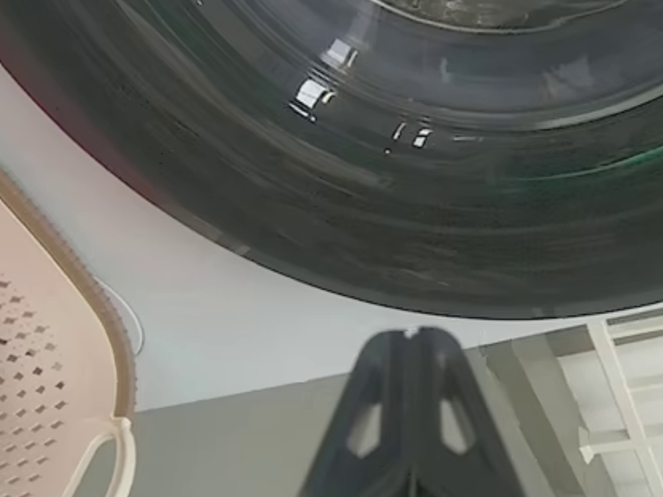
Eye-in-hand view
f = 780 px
<question>For this image, determine the depth of the point at (93,196). Measure in inches. Reply in plain English.</question>
<answer>It's 19.5 in away.</answer>
<question>If I'm looking through this camera, how far away is the point at (388,180) in inches? Reply in plain English.</question>
<answer>Around 15.6 in.</answer>
<question>Tell me how far into the scene the point at (94,386) sits, measured from the camera. Measure in inches. Reply in plain English.</question>
<answer>The depth is 20.9 in.</answer>
<question>Let me check the distance from the point at (94,335) to the point at (93,196). Measure in inches. Reply in plain English.</question>
<answer>Best guess: 3.9 in.</answer>
<question>Please report the distance between the lens and the point at (365,311). Measure in inches. Reply in plain English.</question>
<answer>About 20.3 in.</answer>
